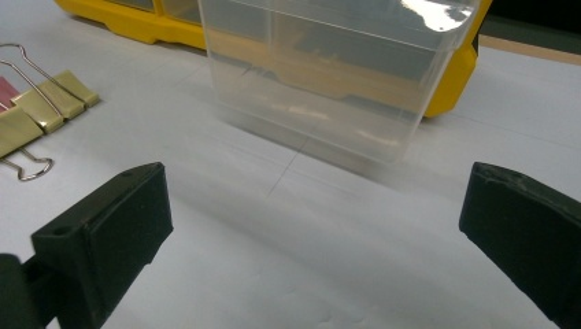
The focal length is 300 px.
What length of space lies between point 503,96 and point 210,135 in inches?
9.48

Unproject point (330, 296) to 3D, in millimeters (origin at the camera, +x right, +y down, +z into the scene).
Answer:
(18, 57, 129)

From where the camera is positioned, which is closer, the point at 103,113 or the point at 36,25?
the point at 103,113

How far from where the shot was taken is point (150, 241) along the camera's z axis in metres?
0.077

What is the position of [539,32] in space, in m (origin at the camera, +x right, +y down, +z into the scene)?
(1.018, -0.539, 1.209)

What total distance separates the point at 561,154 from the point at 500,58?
146 mm

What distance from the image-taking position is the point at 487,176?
0.260 feet

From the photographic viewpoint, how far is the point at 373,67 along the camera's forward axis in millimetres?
122

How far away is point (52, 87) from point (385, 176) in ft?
0.746

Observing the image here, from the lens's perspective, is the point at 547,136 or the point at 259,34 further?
the point at 547,136

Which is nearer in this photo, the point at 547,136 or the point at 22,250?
the point at 22,250

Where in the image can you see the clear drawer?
(329, 76)

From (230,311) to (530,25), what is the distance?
5.318 feet

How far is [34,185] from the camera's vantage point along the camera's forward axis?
6.38 inches

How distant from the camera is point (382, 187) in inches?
6.84

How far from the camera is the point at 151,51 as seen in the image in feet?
0.903

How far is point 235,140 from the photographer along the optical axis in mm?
196

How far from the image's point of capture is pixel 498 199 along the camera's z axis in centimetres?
7.6
